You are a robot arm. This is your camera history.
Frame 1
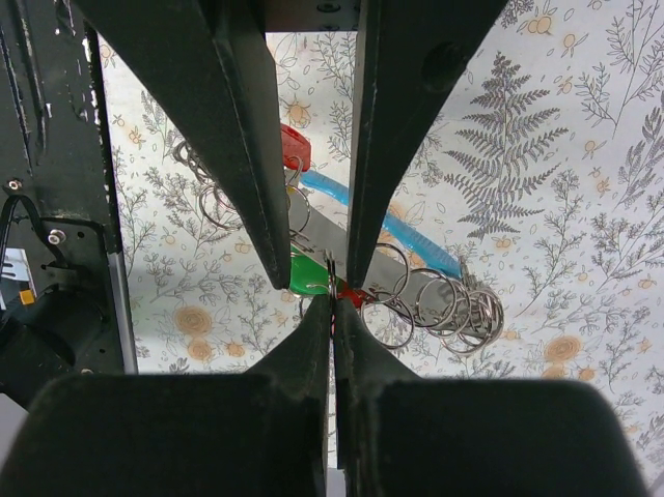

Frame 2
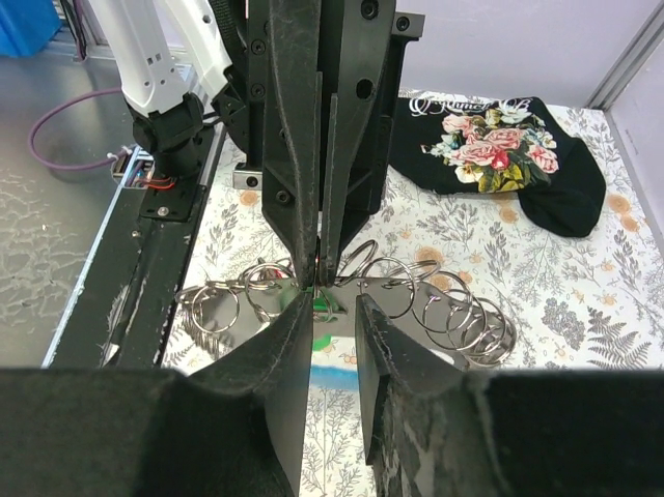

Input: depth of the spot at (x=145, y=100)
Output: 18.7 inches
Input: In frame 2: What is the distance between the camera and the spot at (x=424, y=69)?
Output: 31.5 inches
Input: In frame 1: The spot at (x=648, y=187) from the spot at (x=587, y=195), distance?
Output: 2.1 inches
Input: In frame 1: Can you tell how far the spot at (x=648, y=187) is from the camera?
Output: 14.1 inches
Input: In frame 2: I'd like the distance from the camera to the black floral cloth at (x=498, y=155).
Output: 24.8 inches
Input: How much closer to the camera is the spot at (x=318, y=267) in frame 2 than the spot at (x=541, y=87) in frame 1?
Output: 6.9 inches
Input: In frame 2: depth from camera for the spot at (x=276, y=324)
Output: 4.4 inches
